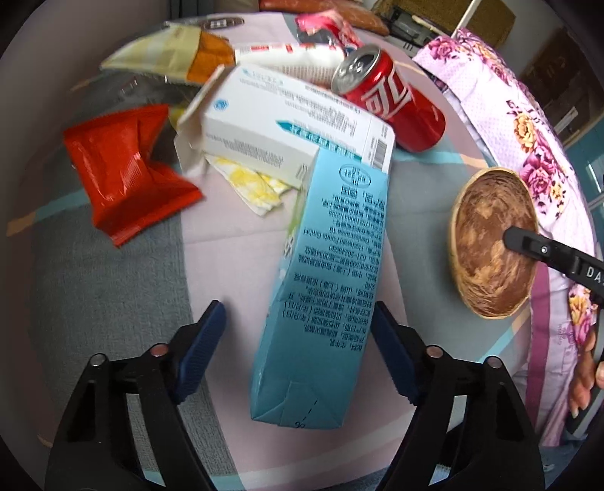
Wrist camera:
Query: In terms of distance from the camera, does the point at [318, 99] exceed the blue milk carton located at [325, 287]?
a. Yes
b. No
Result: a
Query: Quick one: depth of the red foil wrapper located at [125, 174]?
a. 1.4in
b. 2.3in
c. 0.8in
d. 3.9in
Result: d
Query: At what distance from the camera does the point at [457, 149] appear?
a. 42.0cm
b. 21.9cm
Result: b
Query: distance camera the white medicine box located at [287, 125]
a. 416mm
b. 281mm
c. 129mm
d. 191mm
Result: c
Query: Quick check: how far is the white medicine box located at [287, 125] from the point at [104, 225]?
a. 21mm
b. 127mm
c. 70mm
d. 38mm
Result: b
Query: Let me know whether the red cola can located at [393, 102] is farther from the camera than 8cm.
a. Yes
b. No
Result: a
